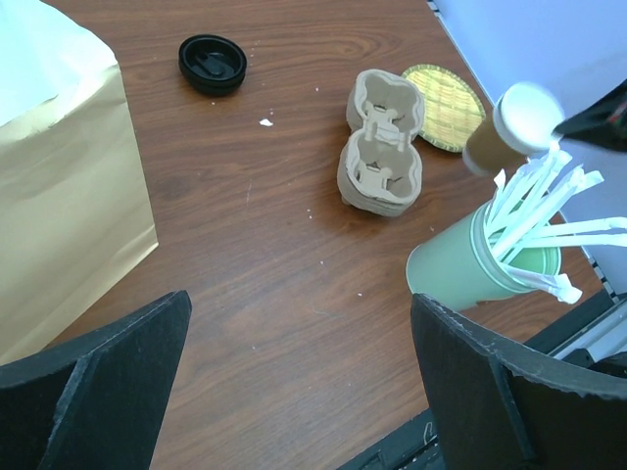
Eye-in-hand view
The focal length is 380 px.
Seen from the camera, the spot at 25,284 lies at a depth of 10.4 inches.
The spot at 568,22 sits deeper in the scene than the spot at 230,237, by 6.9 inches.
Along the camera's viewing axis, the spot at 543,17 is 26.6 inches out.
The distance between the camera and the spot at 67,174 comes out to 8.8 inches.
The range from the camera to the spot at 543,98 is 18.9 inches.
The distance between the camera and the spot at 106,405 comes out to 3.5 inches.
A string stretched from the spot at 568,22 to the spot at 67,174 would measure 30.9 inches.
